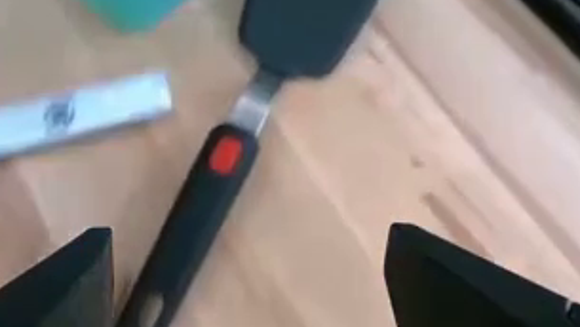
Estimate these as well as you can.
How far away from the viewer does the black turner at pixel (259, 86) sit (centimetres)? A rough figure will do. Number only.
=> 35
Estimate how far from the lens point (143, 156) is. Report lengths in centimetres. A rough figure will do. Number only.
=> 33
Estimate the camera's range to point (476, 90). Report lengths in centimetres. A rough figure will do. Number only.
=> 38
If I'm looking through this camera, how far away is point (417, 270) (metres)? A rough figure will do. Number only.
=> 0.10
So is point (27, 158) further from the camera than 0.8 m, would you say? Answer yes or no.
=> no
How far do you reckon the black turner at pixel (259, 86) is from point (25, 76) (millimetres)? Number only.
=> 134
